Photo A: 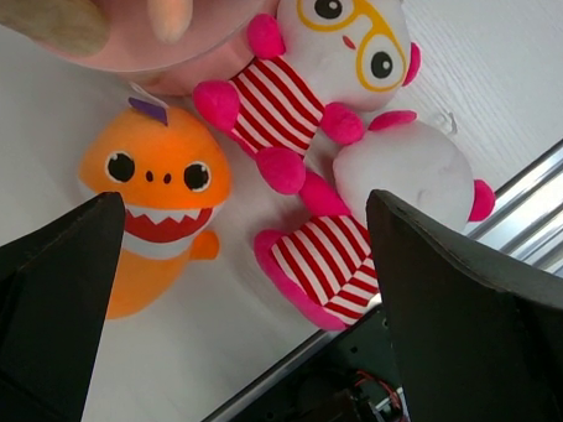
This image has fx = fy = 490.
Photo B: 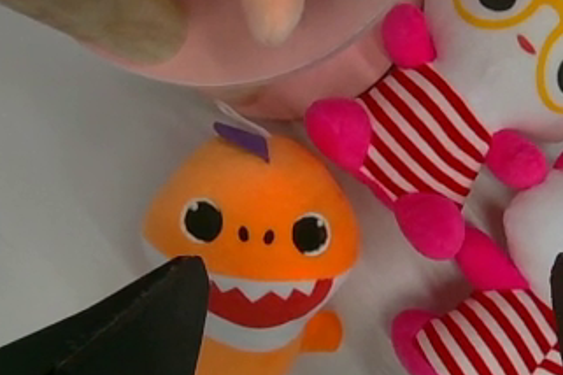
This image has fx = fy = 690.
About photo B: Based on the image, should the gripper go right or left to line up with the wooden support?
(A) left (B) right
A
